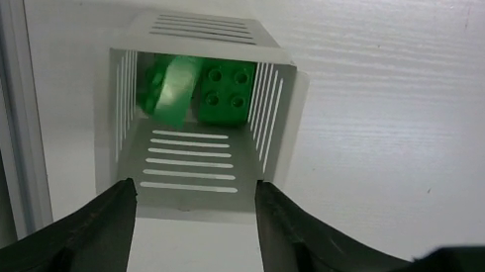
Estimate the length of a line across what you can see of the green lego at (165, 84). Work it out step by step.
Real size ≈ 3.0 cm
Endpoints: (146, 78), (192, 94)
Apparent size = sqrt((192 - 146)^2 + (94 - 78)^2) = 49 px
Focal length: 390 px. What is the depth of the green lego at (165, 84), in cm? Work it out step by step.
Distance = focal length * real size / apparent size = 390 * 3.0 / 49 = 23.9 cm
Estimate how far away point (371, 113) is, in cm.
28.0
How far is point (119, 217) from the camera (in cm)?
12.6
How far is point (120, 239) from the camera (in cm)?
12.8
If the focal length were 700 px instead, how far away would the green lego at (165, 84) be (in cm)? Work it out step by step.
Distance = focal length * real size / apparent size = 700 * 3.0 / 49 = 42.9 cm
